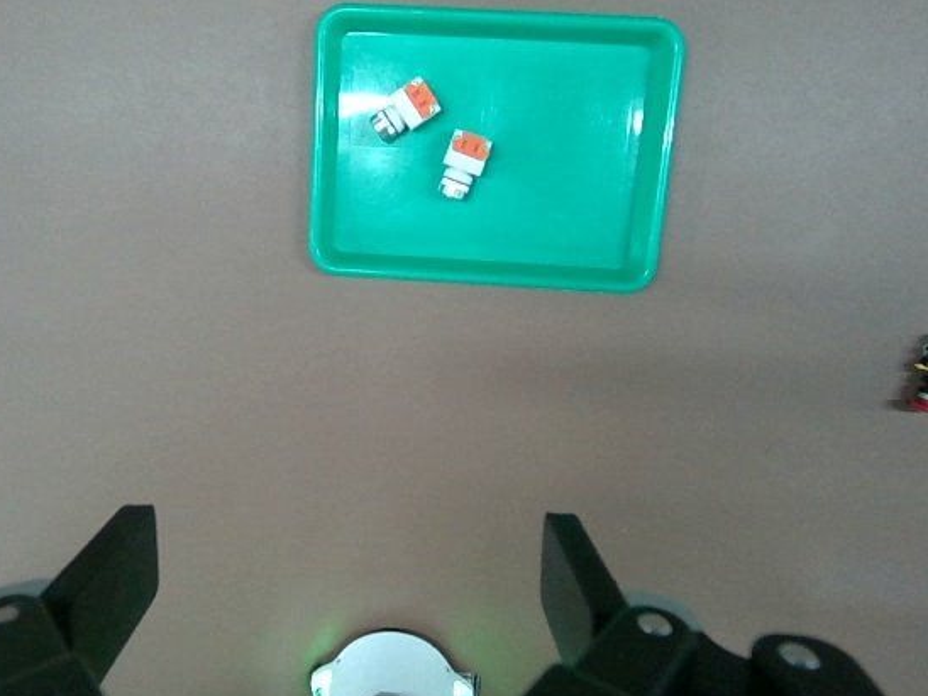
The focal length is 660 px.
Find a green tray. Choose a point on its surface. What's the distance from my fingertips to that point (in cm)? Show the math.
Where the fingertips would meet: pixel (350, 551), depth ~ 16.4 cm
Green tray: pixel (573, 93), depth ~ 62.8 cm
Forward = object depth - fingertip depth = 62.8 - 16.4 = 46.4 cm
Right of the fingertips ~ 18.5 cm
Down from the fingertips ~ -26.3 cm
Distance = sqrt(forward**2 + right**2 + down**2) = sqrt(46.4**2 + 18.5**2 + (-26.3)**2) = 56.5 cm
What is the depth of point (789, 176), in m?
0.63
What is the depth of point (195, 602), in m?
0.76
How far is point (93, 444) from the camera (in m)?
0.73
